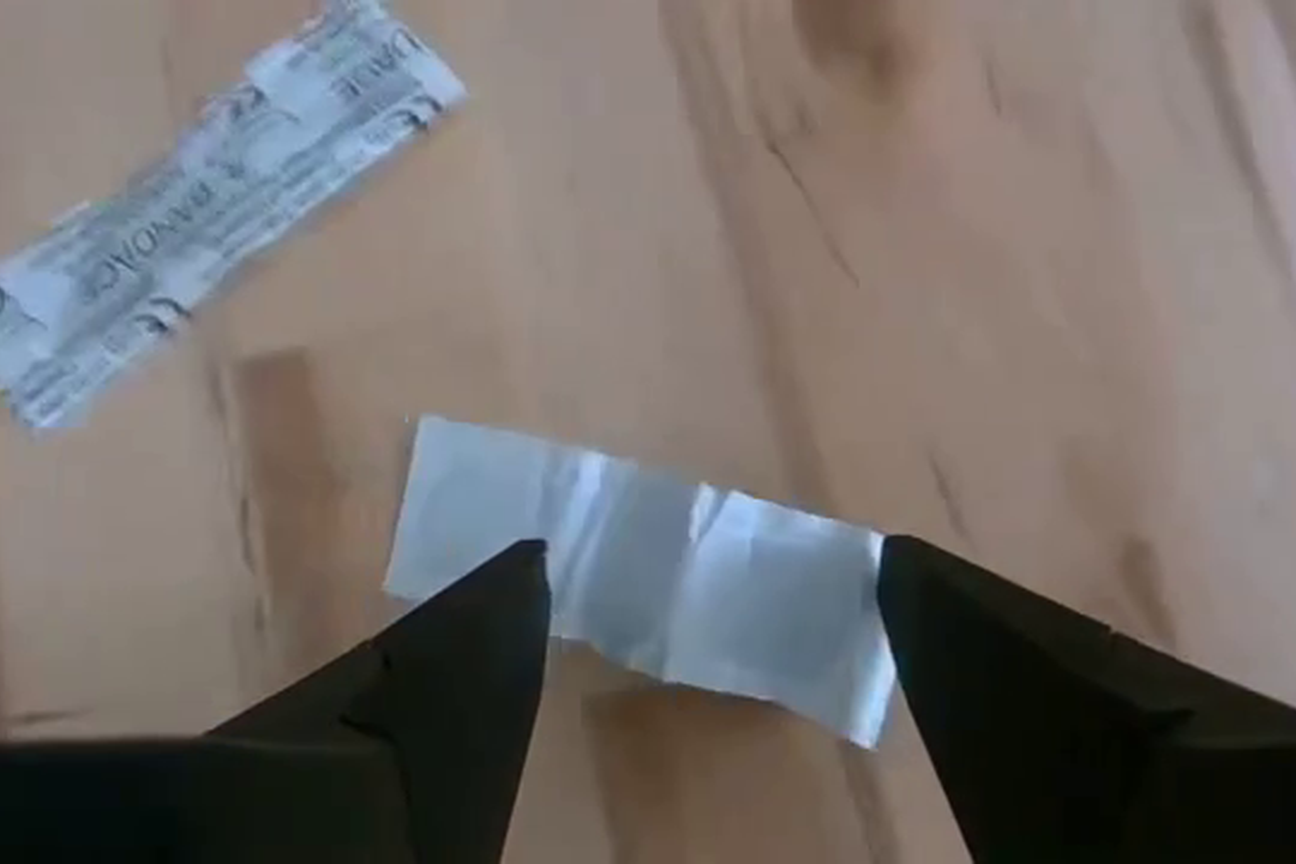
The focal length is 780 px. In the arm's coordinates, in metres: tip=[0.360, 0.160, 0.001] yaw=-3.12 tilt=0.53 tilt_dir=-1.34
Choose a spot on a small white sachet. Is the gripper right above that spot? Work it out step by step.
Small white sachet: at (639, 577)
Going straight down, the gripper lands at: (731, 565)
Gap right in the image ≈ -0.013 m
Gap up in the image ≈ -0.003 m
Image right, in the arm's axes = (cos(yaw), sin(yaw)) = (cos(-3.12), sin(-3.12)) = (-1.000, -0.022)
Image up, in the arm's axes = (-sin(yaw), cos(yaw)) = (0.022, -1.000)
Move = gap right · image right + gap up · image up = -0.013 · (-1.000, -0.022) + (-0.003) · (0.022, -1.000) = (0.013, 0.003) m
Target = tip + move = (0.360, 0.160) + (0.013, 0.003) = (0.373, 0.163) m
Length of the move = √(0.013² + 0.003²) = 0.013 m
Lined up (within 0.02 m)? 0.013 < 0.02, so yes
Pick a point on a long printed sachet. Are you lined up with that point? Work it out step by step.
Long printed sachet: at (195, 217)
Going straight down, the gripper lands at: (731, 565)
Gap right in the image ≈ -0.087 m
Gap up in the image ≈ 0.056 m
Image right, in the arm's axes = (cos(yaw), sin(yaw)) = (cos(-3.12), sin(-3.12)) = (-1.000, -0.022)
Image up, in the arm's axes = (-sin(yaw), cos(yaw)) = (0.022, -1.000)
Move = gap right · image right + gap up · image up = -0.087 · (-1.000, -0.022) + 0.056 · (0.022, -1.000) = (0.088, -0.054) m
Target = tip + move = (0.360, 0.160) + (0.088, -0.054) = (0.448, 0.106) m
Length of the move = √(0.088² + (-0.054)²) = 0.103 m
Lined up (within 0.02 m)? 0.103 ≥ 0.02, so no
